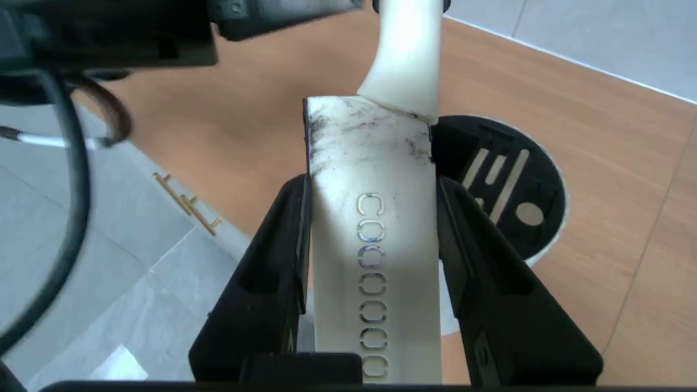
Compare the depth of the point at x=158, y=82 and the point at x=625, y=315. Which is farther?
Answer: point at x=158, y=82
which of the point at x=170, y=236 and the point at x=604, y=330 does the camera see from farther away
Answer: point at x=170, y=236
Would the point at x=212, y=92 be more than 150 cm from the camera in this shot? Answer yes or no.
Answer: no
